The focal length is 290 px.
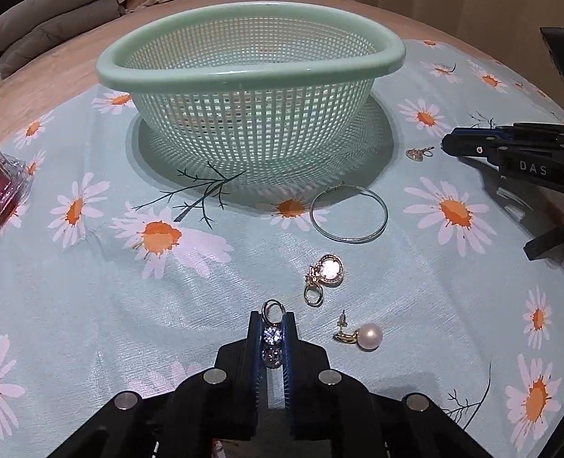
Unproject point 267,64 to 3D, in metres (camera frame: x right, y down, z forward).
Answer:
(-0.005, -0.067, 0.103)

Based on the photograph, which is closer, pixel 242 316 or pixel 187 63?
pixel 242 316

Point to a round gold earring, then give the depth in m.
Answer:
[326, 274], 0.133 m

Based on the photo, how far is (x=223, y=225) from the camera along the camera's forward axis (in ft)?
0.489

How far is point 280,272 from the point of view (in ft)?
0.437

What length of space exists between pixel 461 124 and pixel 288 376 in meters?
0.280

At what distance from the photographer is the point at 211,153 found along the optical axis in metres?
0.163

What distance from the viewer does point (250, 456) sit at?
8.5 centimetres

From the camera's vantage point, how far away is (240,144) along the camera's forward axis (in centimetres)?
15.2

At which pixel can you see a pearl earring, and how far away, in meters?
(369, 337), 0.115 meters

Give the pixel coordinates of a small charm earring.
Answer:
(418, 154)

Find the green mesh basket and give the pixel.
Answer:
(252, 70)

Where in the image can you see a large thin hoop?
(348, 213)

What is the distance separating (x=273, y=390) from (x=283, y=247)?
2.68 inches

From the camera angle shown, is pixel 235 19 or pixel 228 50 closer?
pixel 235 19

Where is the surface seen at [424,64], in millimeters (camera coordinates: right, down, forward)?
(190, -222, 303)

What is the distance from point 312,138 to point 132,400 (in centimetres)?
15.3

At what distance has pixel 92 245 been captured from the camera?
0.137 m

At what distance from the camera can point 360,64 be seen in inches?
4.36

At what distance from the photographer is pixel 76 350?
0.334 feet

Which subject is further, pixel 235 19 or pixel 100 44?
pixel 100 44

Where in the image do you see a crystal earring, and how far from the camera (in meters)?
(273, 334), 0.113 meters

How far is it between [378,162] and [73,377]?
0.730 ft
